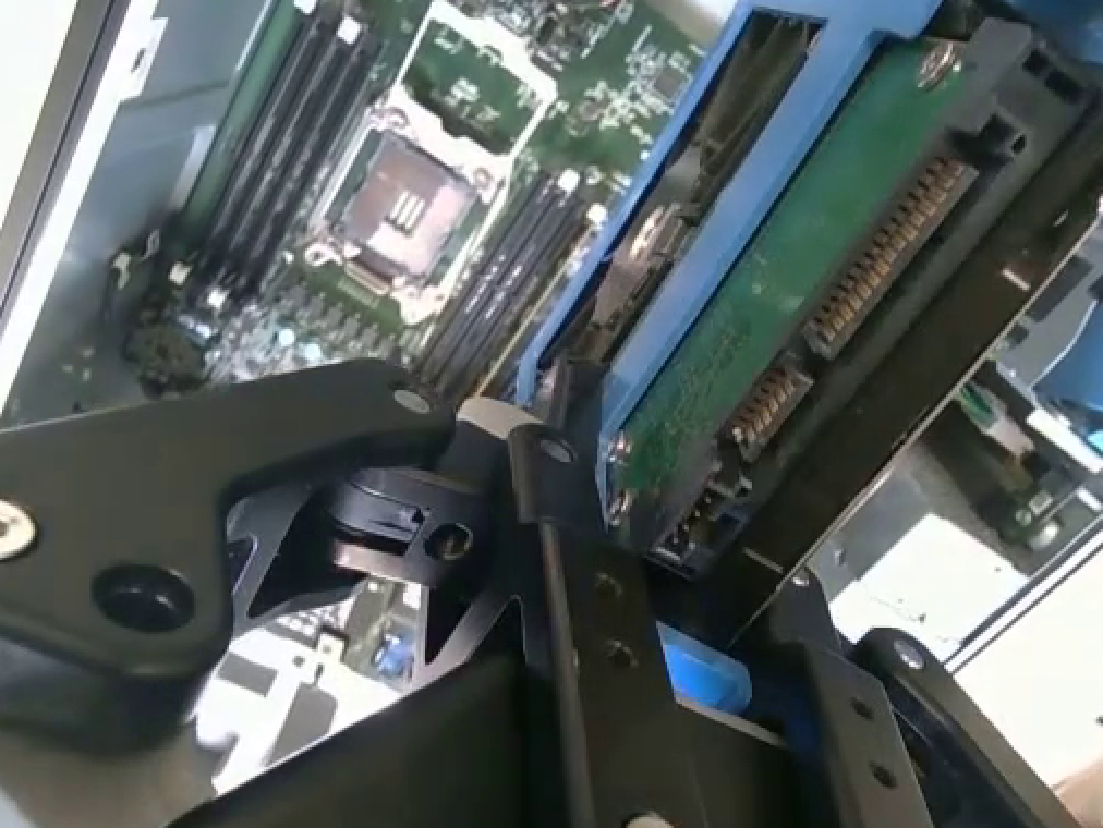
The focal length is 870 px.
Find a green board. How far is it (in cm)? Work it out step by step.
Position in the image: (866, 155)
Opposite edges: (634, 492), (916, 84)
Apparent size = √((916 − 634)² + (492 − 84)²) = 496 px
Real size ≈ 6.2 cm
Depth = focal length × real size ÷ apparent size = 870 × 6.2 ÷ 496 = 10.9 cm
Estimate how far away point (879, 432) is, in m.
0.103
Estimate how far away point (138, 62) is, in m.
0.300
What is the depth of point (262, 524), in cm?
9.1
